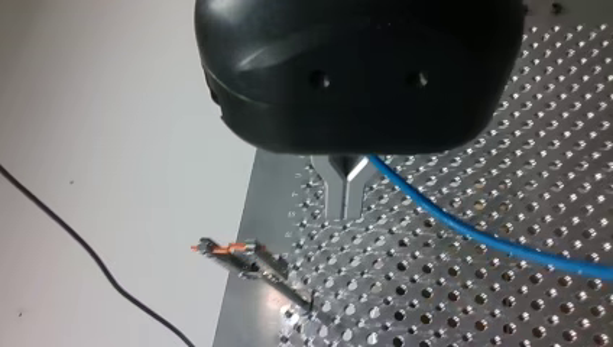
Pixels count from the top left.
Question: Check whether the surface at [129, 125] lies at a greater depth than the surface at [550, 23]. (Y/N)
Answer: Y

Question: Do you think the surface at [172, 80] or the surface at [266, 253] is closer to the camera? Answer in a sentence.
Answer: Of the surface at [172, 80] and the surface at [266, 253], the one in front from the camera's view is the surface at [266, 253].

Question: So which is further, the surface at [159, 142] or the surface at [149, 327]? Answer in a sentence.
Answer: Measured from the camera, the farther of the surface at [159, 142] and the surface at [149, 327] is the surface at [159, 142].

